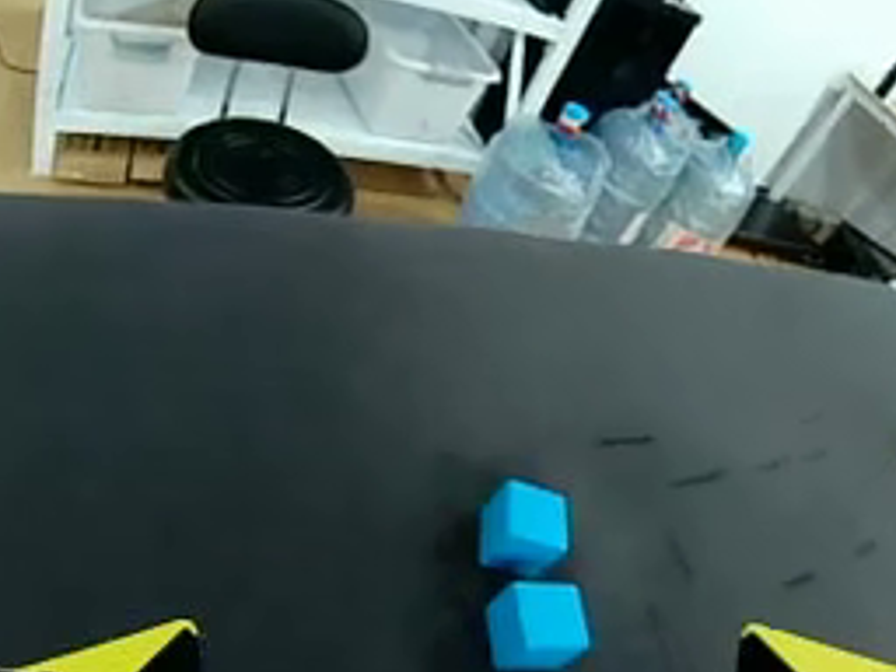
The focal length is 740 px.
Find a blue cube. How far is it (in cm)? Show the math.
Location: (540, 628)
Opposite edges: (488, 626), (586, 626)
Size in pixels = 586 - 488 = 98 px
True size ≈ 4.1 cm
Depth = focal length * true size / size in pixels = 740 * 4.1 / 98 = 31.0 cm
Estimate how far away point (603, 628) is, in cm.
32.8
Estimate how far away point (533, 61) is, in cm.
182.2
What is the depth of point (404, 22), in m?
1.717
